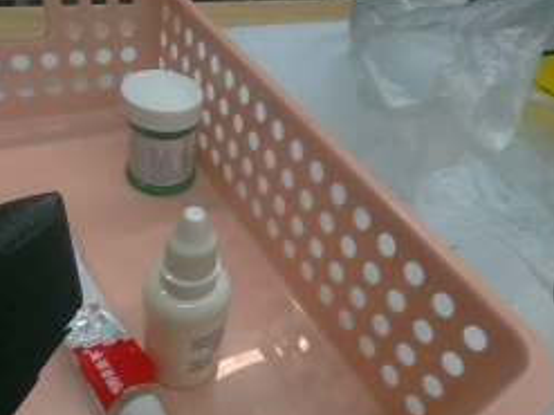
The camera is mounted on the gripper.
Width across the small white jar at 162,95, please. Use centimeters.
about 3.1 cm

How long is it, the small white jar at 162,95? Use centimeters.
about 6.4 cm

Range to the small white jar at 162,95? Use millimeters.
about 240 mm

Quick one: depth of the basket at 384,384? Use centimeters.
about 20.3 cm

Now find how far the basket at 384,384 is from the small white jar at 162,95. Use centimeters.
about 17.1 cm

